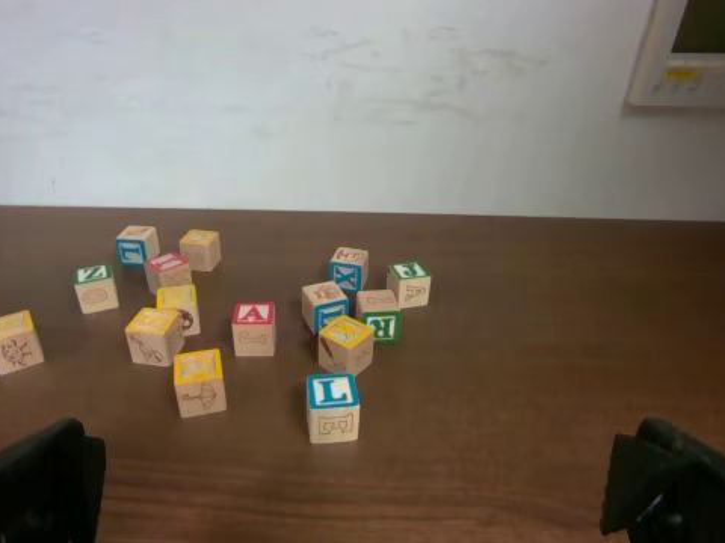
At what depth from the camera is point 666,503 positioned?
8.0 cm

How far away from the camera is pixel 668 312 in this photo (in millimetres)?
462

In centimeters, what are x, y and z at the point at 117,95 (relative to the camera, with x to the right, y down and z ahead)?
(-28.9, -20.7, 55.4)

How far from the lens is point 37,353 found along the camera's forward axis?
1.155 feet

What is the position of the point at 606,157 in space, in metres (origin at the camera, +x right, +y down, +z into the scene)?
(0.298, -0.140, 0.619)

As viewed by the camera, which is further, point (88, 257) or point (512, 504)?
point (88, 257)

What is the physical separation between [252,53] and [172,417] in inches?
16.14

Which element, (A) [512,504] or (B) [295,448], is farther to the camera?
(B) [295,448]

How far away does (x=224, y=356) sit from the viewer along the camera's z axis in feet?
1.226

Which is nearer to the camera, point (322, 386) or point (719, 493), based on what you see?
point (719, 493)

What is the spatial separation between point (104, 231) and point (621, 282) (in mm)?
565

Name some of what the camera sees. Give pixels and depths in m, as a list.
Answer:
- wall (302, 91): 0.564 m

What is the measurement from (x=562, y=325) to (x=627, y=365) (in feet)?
0.200

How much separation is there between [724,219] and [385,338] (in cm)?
54.0

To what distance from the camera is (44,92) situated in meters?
0.547

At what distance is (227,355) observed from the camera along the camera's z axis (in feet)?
1.233

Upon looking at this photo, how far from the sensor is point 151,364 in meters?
0.359

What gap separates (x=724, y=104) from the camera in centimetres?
59.4
